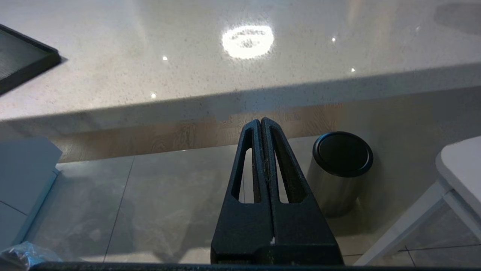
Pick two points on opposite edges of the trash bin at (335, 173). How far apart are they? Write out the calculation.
Real size ~ 18.4 cm
Endpoints: (310, 162), (361, 185)
Size in pixels = sqrt((361 - 310)**2 + (185 - 162)**2) = 56 px
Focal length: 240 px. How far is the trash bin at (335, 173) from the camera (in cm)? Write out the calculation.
Depth = focal length * real size / size in pixels = 240 * 18.4 / 56 = 78.9 cm
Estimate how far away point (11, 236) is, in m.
0.943
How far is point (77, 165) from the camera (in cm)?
129.4
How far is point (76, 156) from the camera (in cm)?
134.5
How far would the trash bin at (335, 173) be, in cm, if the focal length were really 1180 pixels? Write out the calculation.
Depth = focal length * real size / size in pixels = 1180 * 18.4 / 56 = 387.7 cm
